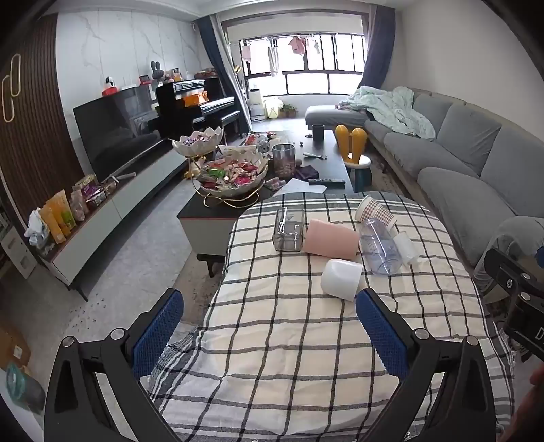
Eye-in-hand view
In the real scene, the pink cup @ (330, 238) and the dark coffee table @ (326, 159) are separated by 80.1 centimeters, point to point.
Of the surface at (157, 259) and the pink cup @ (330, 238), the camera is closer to the pink cup @ (330, 238).
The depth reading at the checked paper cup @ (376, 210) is 43.9 centimeters.
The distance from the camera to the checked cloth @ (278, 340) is 30.5 centimeters.
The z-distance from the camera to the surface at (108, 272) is 113.4 centimeters.
